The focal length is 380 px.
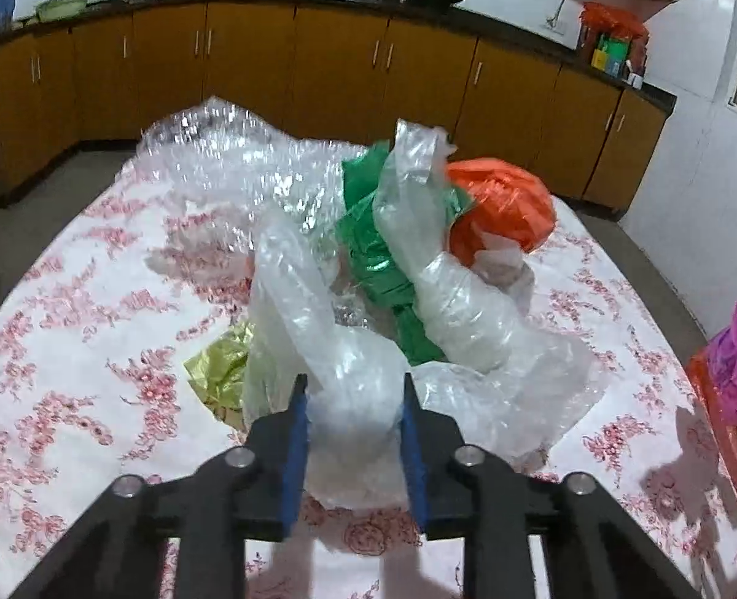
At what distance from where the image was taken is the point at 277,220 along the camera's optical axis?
12.1cm

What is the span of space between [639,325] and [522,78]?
150.8 cm

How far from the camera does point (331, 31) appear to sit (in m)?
1.219

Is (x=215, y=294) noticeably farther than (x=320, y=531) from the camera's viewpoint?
Yes

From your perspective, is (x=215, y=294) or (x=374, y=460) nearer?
(x=374, y=460)

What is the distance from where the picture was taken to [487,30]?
1210 millimetres

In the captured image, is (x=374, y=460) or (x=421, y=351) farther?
(x=421, y=351)

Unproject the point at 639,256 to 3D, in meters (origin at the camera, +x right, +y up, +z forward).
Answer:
(1.422, 0.219, 1.600)

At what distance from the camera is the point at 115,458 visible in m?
0.133

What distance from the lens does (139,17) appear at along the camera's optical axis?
1051mm

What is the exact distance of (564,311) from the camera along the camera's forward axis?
0.275 m

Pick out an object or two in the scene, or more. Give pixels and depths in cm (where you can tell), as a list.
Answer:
- flower-patterned table [50,385]: 14.7 cm
- gold wrapper [222,367]: 16.3 cm
- orange bag [505,201]: 17.5 cm
- clear plastic bag [320,324]
- green bag [370,238]

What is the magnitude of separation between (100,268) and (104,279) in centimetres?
1.5

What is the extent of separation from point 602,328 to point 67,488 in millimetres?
367

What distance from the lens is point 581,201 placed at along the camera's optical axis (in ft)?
5.923

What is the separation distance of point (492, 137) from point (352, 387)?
1.724 meters

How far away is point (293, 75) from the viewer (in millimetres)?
1334

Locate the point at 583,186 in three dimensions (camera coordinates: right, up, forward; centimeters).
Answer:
(113.9, 58.9, 169.3)
